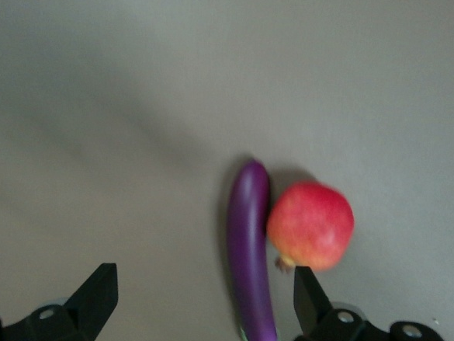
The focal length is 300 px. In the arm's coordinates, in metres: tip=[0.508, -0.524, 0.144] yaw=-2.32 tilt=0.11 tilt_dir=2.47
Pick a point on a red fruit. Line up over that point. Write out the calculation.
Red fruit: pixel (311, 217)
Spot straight below the gripper: (213, 202)
Gap right in the picture ≈ 0.082 m
Gap up in the picture ≈ 0.006 m, ignoring height (the point only appears below the landing spot because of the viewpoint)
Picture right, in the arm's axes = (cos(yaw), sin(yaw)) = (cos(-2.32), sin(-2.32)) = (-0.681, -0.732)
Picture up, in the arm's axes = (-sin(yaw), cos(yaw)) = (0.732, -0.681)
Move = gap right × picture right + gap up × picture up = 0.082 × (-0.681, -0.732) + 0.006 × (0.732, -0.681) = (-0.051, -0.064) m
Goal = tip + move = (0.508, -0.524) + (-0.051, -0.064) = (0.457, -0.588) m
Length of the move = √((-0.051)² + (-0.064)²) = 0.082 m
Lined up before the move (within 0.02 m)? 0.082 ≥ 0.02, so no
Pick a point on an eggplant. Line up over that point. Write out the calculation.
Eggplant: pixel (249, 197)
Spot straight below the gripper: (213, 202)
Gap right in the picture ≈ 0.034 m
Gap up in the picture ≈ 0.014 m
Picture right, in the arm's axes = (cos(yaw), sin(yaw)) = (cos(-2.32), sin(-2.32)) = (-0.681, -0.732)
Picture up, in the arm's axes = (-sin(yaw), cos(yaw)) = (0.732, -0.681)
Move = gap right × picture right + gap up × picture up = 0.034 × (-0.681, -0.732) + 0.014 × (0.732, -0.681) = (-0.013, -0.034) m
Goal = tip + move = (0.508, -0.524) + (-0.013, -0.034) = (0.495, -0.558) m
Length of the move = √((-0.013)² + (-0.034)²) = 0.036 m
Lined up before the move (within 0.02 m)? 0.036 ≥ 0.02, so no
